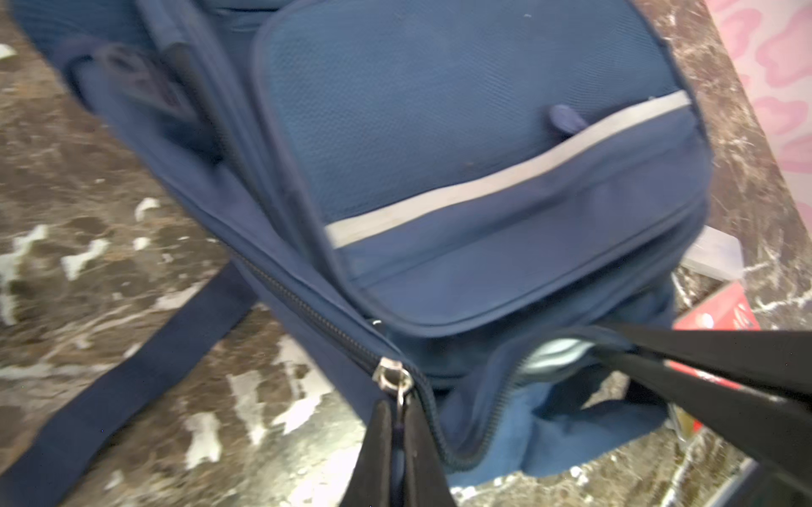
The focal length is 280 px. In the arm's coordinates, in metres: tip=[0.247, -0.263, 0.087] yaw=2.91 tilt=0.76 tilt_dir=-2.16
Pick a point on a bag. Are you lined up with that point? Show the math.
Bag: pixel (441, 167)
Spot straight below the gripper: (350, 376)
Error right in the image ≈ 0.026 m
Error up in the image ≈ 0.094 m
Image right, in the arm's axes = (cos(yaw), sin(yaw)) = (cos(2.91), sin(2.91)) = (-0.973, 0.230)
Image up, in the arm's axes = (-sin(yaw), cos(yaw)) = (-0.230, -0.973)
Move = error right × image right + error up × image up = 0.026 × (-0.973, 0.230) + 0.094 × (-0.230, -0.973) = (-0.047, -0.085) m
Goal = tip + move = (0.247, -0.263) + (-0.047, -0.085) = (0.200, -0.348) m
Distance to move = √((-0.047)² + (-0.085)²) = 0.097 m
Lined up (within 0.02 m)? 0.097 ≥ 0.02, so no
